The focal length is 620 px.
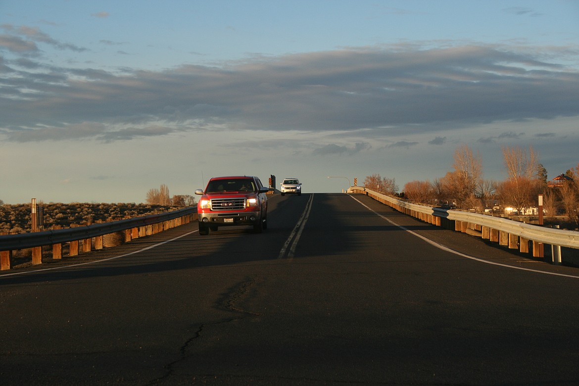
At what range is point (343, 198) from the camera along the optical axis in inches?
2135

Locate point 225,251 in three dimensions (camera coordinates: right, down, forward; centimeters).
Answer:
(-163, 148, 1583)

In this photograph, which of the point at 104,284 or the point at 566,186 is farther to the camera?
the point at 566,186

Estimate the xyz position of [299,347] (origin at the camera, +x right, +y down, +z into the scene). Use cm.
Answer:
(10, 153, 619)

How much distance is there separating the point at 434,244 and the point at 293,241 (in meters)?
4.05

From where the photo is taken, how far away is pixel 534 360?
18.7 ft

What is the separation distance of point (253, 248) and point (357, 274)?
5554 millimetres

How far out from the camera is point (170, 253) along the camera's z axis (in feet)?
51.1

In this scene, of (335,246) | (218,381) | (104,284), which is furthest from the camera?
(335,246)

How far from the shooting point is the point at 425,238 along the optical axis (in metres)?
19.3

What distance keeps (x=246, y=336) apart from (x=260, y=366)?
115 centimetres

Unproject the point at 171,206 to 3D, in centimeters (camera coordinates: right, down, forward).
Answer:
(-891, 103, 4694)

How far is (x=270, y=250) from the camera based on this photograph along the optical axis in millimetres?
15859

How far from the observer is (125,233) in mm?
20172

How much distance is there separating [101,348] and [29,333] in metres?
1.24

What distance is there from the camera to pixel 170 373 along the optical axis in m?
5.36

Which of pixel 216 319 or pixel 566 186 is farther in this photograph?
pixel 566 186

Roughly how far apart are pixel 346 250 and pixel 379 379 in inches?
416

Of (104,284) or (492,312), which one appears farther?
(104,284)

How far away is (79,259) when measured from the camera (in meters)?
15.0

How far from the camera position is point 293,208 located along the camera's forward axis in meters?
40.1

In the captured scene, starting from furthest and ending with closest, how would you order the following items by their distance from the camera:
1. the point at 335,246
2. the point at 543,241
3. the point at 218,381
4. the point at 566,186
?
the point at 566,186 > the point at 335,246 > the point at 543,241 > the point at 218,381

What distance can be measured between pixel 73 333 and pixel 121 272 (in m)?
5.26
